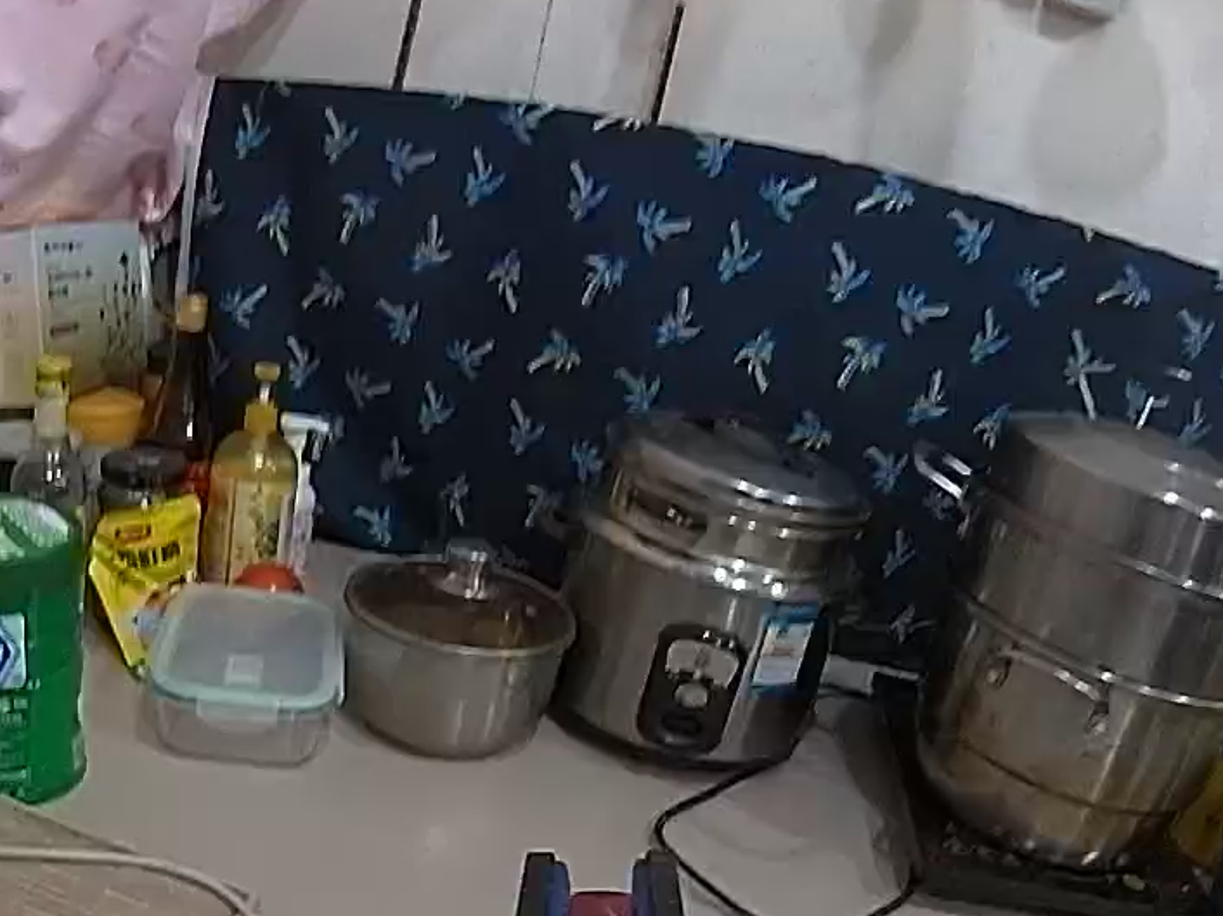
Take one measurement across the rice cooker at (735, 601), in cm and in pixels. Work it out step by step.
Real span: about 22.2 cm
Edge pixels: (571, 549), (830, 631)
Apparent span = sqrt((830 - 571)^2 + (631 - 549)^2) = 272 px
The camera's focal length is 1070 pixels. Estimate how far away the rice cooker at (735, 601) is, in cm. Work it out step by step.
Distance from the camera = focal length * real span / apparent span = 1070 * 22.2 / 272 = 87.3 cm
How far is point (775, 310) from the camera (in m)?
1.004
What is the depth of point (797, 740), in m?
0.947
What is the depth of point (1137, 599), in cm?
68.6
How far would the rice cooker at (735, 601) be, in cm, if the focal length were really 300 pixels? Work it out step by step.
Distance from the camera = focal length * real span / apparent span = 300 * 22.2 / 272 = 24.5 cm
